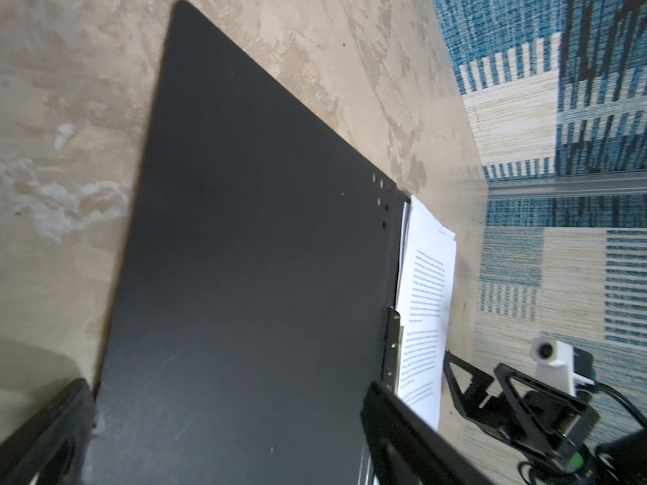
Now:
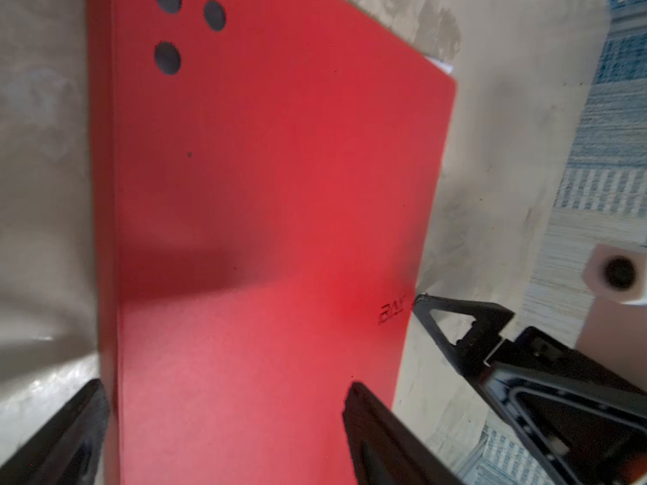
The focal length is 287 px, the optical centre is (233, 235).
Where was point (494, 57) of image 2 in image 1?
[440, 193]
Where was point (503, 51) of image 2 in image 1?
[443, 190]
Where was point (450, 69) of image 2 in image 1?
[423, 193]
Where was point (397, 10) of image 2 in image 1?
[403, 155]
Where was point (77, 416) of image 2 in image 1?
on the gripper
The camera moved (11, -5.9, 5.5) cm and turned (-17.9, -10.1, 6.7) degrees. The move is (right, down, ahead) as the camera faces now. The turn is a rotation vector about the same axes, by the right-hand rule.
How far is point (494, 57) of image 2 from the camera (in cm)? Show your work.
Same point in image 1: (440, 193)
Lens distortion: small, but non-square pixels can throw off triangulation
Depth ≈ 23.9 cm
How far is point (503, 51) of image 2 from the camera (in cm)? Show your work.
Same point in image 1: (443, 190)
Lens distortion: small, but non-square pixels can throw off triangulation
Depth ≈ 24.5 cm
